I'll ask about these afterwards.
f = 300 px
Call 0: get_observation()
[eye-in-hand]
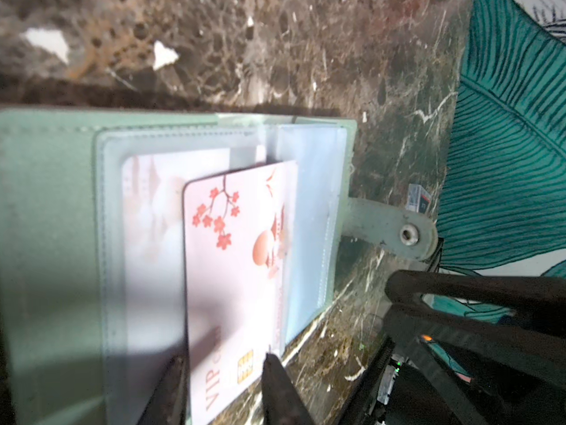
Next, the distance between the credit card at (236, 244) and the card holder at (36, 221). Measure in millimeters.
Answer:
59 millimeters
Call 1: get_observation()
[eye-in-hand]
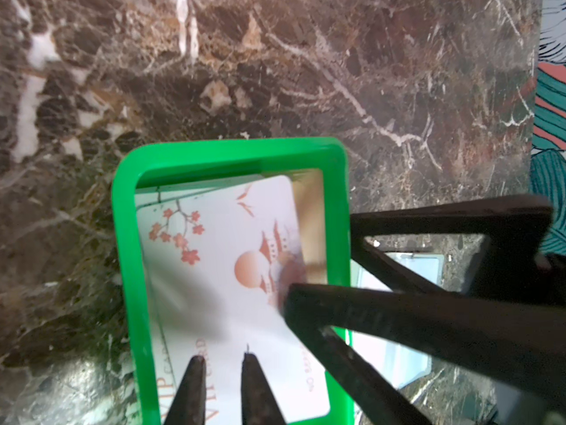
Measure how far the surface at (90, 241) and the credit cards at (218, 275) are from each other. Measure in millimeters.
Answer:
48 millimeters
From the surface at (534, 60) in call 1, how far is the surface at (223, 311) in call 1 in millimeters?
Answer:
642 millimeters
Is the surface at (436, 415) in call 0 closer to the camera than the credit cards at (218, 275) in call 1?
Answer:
no
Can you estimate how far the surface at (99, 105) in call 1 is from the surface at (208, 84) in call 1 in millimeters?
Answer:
48 millimeters
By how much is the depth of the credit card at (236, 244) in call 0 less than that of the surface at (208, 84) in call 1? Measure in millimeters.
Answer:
27 millimeters
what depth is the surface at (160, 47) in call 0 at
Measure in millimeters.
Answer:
73 millimeters
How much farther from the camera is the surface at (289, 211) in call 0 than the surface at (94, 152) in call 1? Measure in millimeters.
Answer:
30 millimeters
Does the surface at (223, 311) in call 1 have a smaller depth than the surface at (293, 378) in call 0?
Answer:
yes
